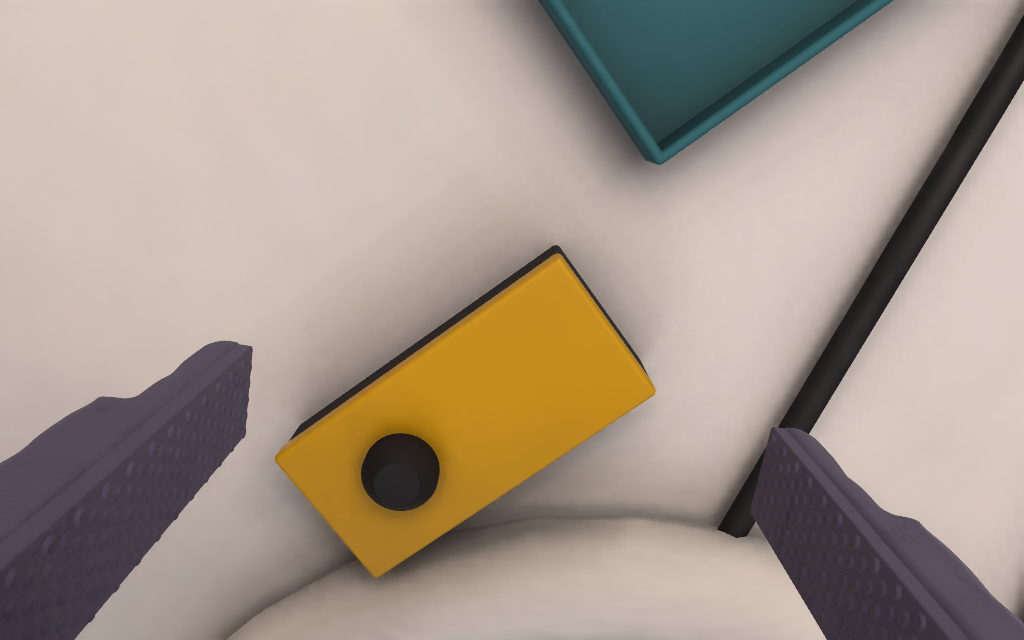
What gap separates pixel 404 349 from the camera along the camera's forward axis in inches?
13.02

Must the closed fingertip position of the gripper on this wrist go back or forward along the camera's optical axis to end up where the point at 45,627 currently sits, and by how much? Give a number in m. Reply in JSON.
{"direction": "back", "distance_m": 0.092}

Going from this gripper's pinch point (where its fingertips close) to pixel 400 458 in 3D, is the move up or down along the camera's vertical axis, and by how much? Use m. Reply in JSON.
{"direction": "down", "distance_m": 0.021}

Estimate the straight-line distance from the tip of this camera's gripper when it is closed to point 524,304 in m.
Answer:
0.089

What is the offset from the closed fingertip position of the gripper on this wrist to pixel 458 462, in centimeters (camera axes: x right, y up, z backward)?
(-1.9, -2.5, -9.7)

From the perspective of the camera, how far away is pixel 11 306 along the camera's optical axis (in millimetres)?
327

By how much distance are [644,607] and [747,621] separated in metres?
0.040

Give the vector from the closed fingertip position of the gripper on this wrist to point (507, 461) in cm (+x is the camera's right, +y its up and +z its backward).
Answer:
(-0.1, -2.4, -9.7)

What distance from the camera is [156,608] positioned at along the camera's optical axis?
1.182ft

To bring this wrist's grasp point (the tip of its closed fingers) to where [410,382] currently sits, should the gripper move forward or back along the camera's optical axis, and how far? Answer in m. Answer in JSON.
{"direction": "forward", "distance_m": 0.090}

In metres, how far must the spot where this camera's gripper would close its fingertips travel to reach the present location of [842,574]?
0.084

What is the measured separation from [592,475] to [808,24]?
0.192m

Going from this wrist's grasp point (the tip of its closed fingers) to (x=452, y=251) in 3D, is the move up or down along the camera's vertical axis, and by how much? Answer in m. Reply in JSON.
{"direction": "up", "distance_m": 0.054}

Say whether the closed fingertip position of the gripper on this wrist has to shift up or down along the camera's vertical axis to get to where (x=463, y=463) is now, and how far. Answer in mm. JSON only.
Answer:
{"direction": "down", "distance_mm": 25}

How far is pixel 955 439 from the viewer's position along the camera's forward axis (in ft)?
1.113

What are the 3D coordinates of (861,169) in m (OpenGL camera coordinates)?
(0.132, 0.057, -0.312)

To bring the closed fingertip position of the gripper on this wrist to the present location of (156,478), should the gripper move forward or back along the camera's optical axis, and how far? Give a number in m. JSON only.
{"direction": "back", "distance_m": 0.057}

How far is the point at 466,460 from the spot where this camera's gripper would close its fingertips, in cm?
10.1

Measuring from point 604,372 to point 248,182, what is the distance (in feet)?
0.501

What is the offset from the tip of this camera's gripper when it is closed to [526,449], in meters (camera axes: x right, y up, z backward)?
(0.006, -0.020, -0.096)
